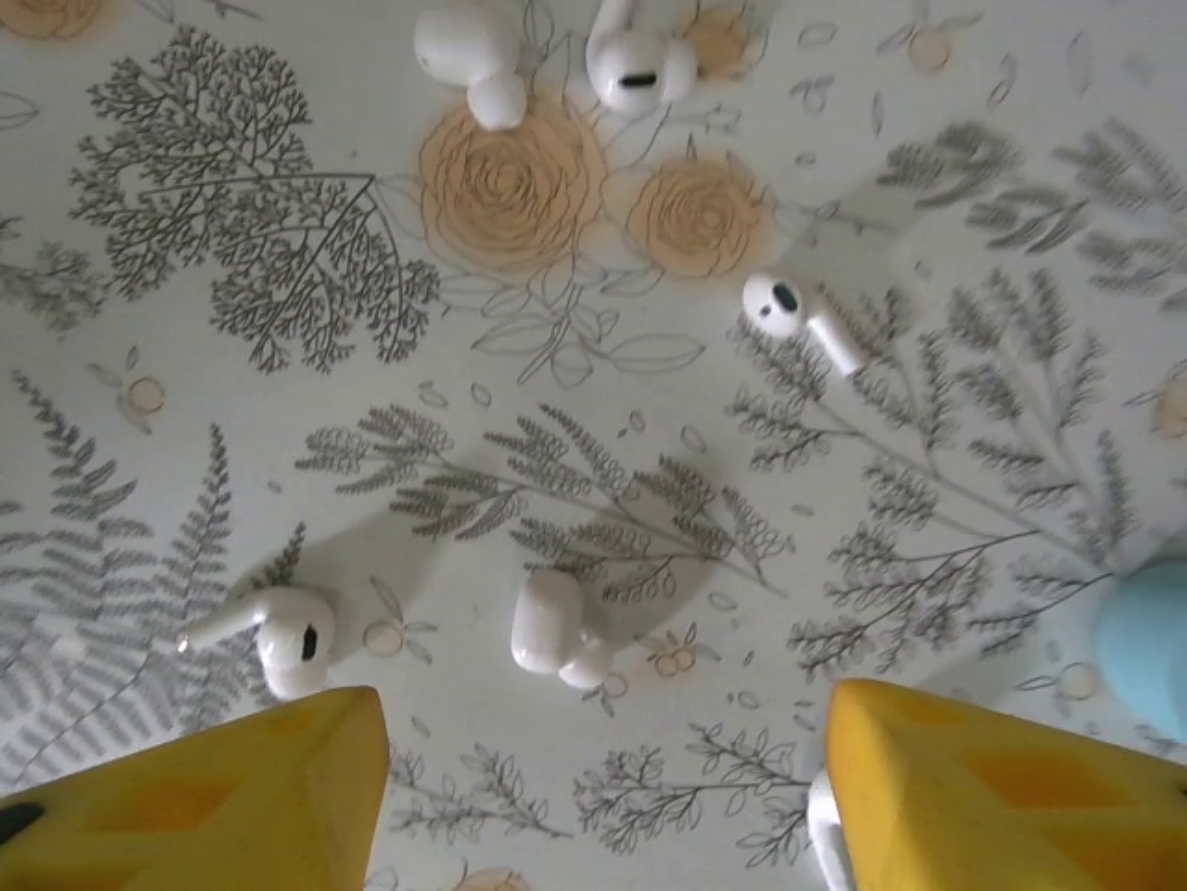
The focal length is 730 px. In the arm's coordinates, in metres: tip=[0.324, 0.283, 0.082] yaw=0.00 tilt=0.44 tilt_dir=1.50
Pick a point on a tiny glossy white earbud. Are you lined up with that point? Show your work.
Tiny glossy white earbud: pixel (464, 41)
Where the gripper would land: (593, 606)
Error right in the picture ≈ -0.025 m
Error up in the picture ≈ 0.118 m
Picture right, in the arm's axes = (cos(yaw), sin(yaw)) = (cos(0.00), sin(0.00)) = (1.000, 0.000)
Picture up, in the arm's axes = (-sin(yaw), cos(yaw)) = (0.000, 1.000)
Move = error right × picture right + error up × picture up = -0.025 × (1.000, 0.000) + 0.118 × (0.000, 1.000) = (-0.025, 0.118) m
Goal = tip + move = (0.324, 0.283) + (-0.025, 0.118) = (0.299, 0.401) m
Distance to move = √((-0.025)² + 0.118²) = 0.121 m
Lined up (within 0.02 m)? 0.121 ≥ 0.02, so no
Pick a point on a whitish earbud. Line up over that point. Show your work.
Whitish earbud: pixel (785, 307)
Where the gripper would land: (593, 606)
Error right in the picture ≈ 0.039 m
Error up in the picture ≈ 0.063 m
Picture right, in the arm's axes = (cos(yaw), sin(yaw)) = (cos(0.00), sin(0.00)) = (1.000, 0.000)
Picture up, in the arm's axes = (-sin(yaw), cos(yaw)) = (0.000, 1.000)
Move = error right × picture right + error up × picture up = 0.039 × (1.000, 0.000) + 0.063 × (0.000, 1.000) = (0.039, 0.063) m
Goal = tip + move = (0.324, 0.283) + (0.039, 0.063) = (0.363, 0.346) m
Distance to move = √(0.039² + 0.063²) = 0.074 m
Already lined up (within 0.02 m)? 0.074 ≥ 0.02, so no
